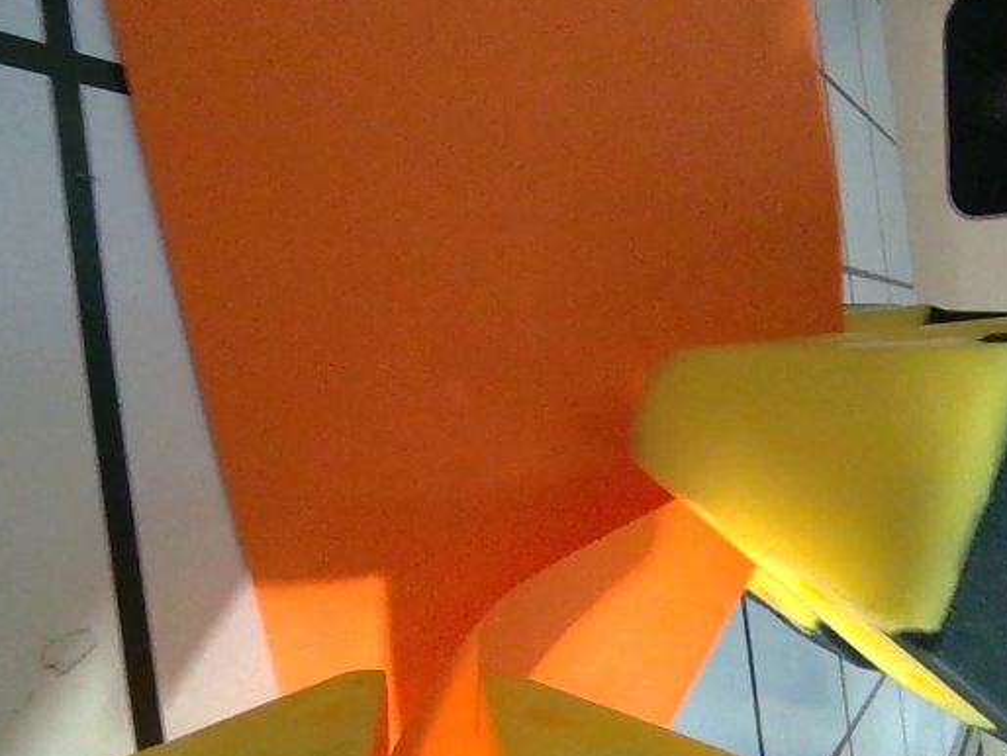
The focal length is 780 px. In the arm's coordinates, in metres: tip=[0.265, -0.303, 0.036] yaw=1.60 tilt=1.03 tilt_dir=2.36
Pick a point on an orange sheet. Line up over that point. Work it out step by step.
Orange sheet: at (465, 185)
Where the gripper would land: (290, 688)
Error right in the image ≈ 0.026 m
Error up in the image ≈ 0.084 m
Image right, in the arm's axes = (cos(yaw), sin(yaw)) = (cos(1.60), sin(1.60)) = (-0.029, 1.000)
Image up, in the arm's axes = (-sin(yaw), cos(yaw)) = (-1.000, -0.029)
Move = error right × image right + error up × image up = 0.026 × (-0.029, 1.000) + 0.084 × (-1.000, -0.029) = (-0.085, 0.024) m
Target = tip + move = (0.265, -0.303) + (-0.085, 0.024) = (0.180, -0.279) m
Length of the move = √((-0.085)² + 0.024²) = 0.088 m
Lined up before the move (within 0.02 m)? 0.088 ≥ 0.02, so no
